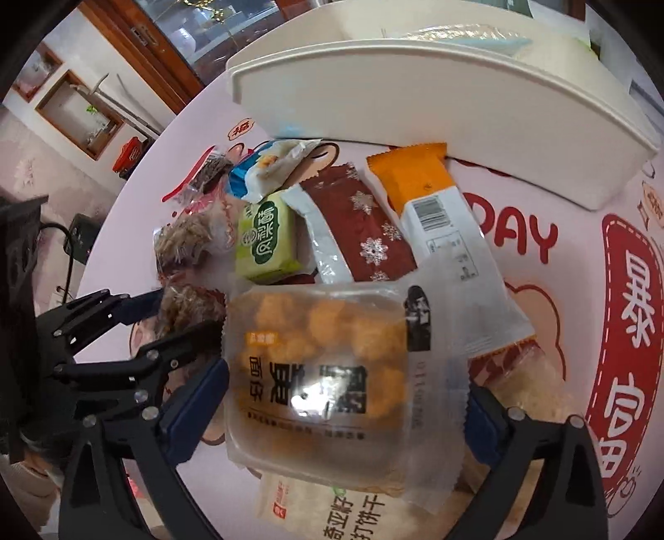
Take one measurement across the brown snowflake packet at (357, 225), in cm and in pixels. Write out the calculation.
Physical size ≈ 4.5 cm
Opposite edges: (313, 247), (385, 212)
Size in pixels = √((385 - 313)² + (247 - 212)²) = 80 px
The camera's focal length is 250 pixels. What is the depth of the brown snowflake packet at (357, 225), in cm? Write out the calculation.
Depth = focal length × physical size / size in pixels = 250 × 4.5 / 80 = 14.1 cm
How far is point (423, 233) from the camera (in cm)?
11.6
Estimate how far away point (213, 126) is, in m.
0.26
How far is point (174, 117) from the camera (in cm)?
90.3
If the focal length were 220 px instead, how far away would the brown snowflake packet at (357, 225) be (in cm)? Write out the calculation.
Depth = focal length × physical size / size in pixels = 220 × 4.5 / 80 = 12.4 cm
